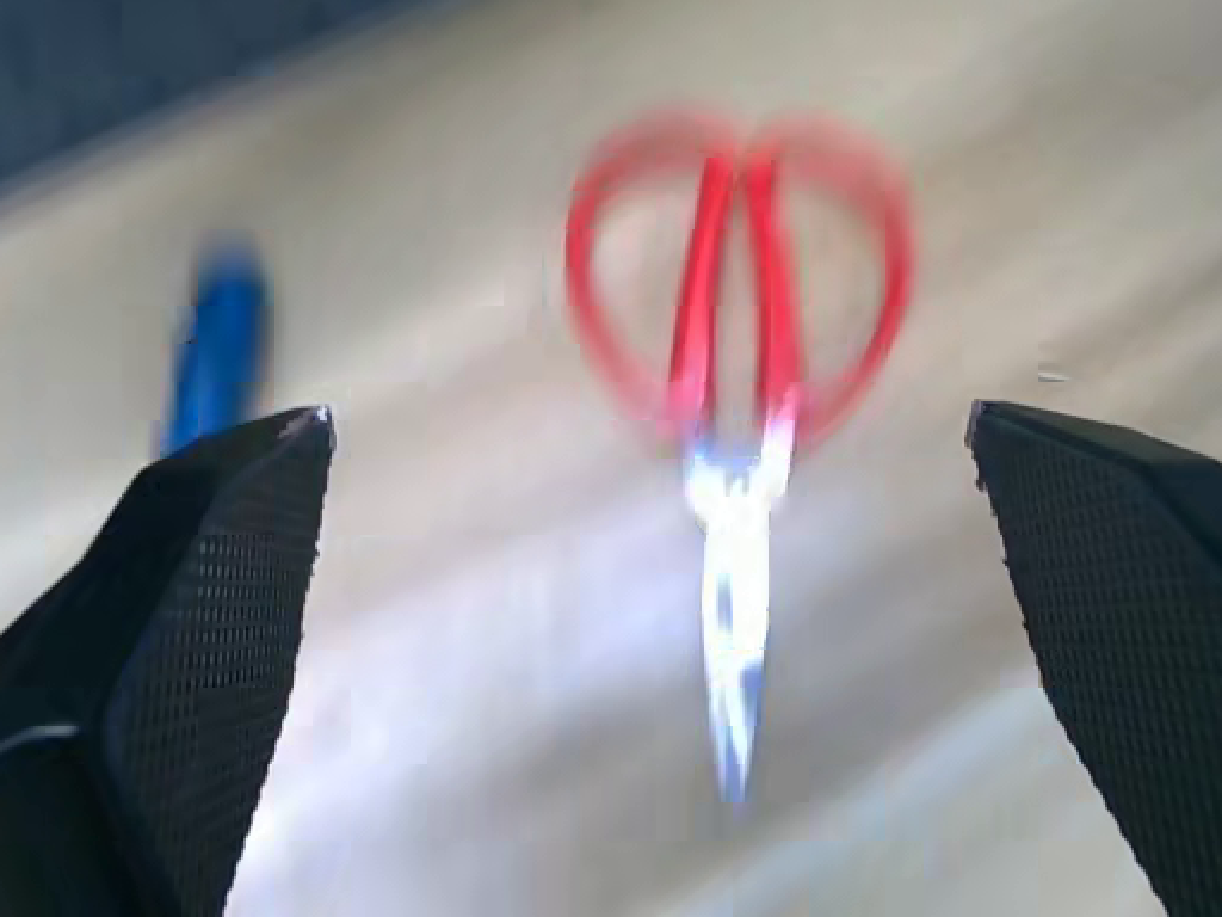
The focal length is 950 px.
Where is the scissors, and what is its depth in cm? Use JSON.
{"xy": [779, 311], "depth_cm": 24.6}
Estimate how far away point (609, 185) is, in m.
0.26
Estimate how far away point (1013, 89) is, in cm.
27.3
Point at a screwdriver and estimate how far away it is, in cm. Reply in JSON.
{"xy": [218, 345], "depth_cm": 24.7}
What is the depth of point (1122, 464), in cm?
7.7
